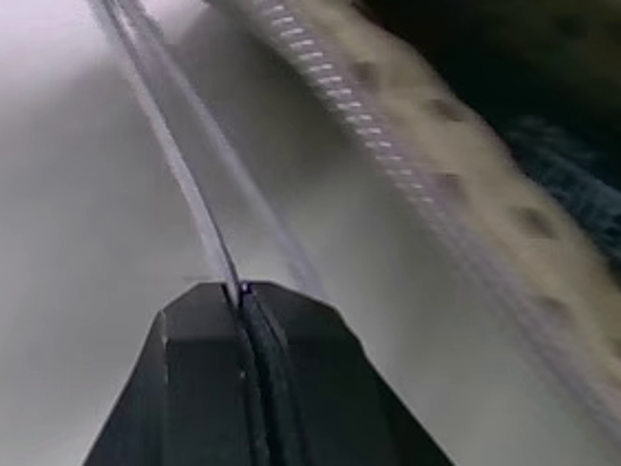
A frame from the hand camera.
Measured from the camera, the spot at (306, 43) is 3.1 inches away.
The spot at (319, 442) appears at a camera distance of 2.6 inches.
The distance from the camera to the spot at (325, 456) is 2.6 inches.
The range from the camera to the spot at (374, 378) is 2.9 inches.
